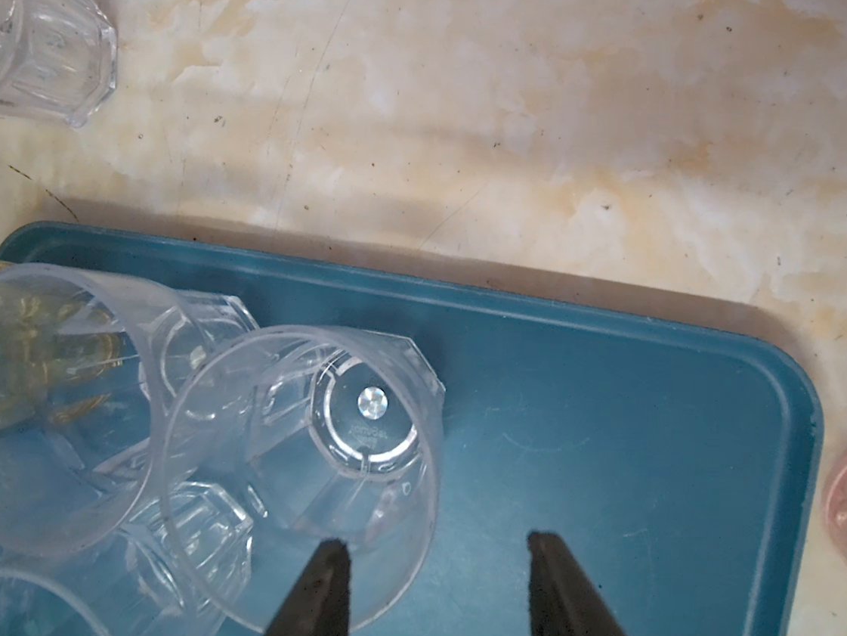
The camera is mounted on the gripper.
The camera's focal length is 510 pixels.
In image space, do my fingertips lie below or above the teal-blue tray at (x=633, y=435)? below
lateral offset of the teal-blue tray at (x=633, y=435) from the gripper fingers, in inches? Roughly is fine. 3 inches right
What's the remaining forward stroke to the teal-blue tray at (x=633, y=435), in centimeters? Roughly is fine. 11 centimeters
